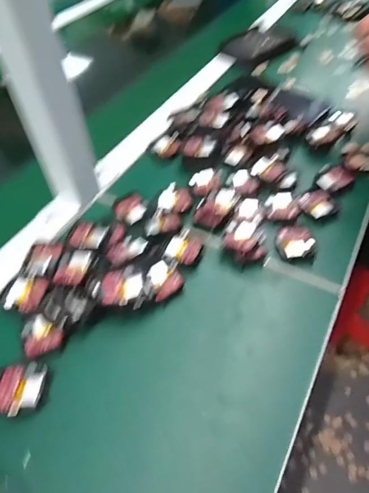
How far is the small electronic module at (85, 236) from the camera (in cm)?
39.7
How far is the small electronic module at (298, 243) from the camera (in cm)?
39.3
